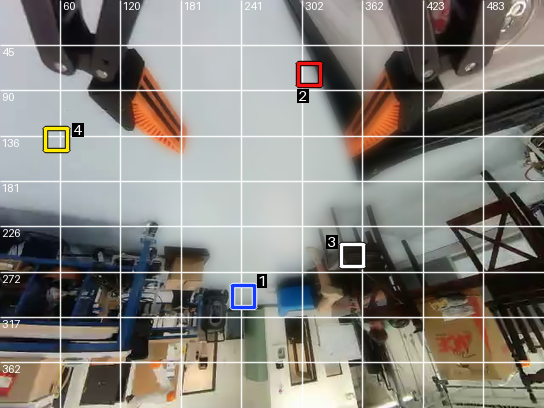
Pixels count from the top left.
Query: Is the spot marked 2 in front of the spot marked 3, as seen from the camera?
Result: yes
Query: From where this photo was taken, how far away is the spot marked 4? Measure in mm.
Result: 1117 mm
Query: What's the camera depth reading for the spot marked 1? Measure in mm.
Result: 5597 mm
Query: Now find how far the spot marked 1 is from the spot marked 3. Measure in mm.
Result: 4773 mm
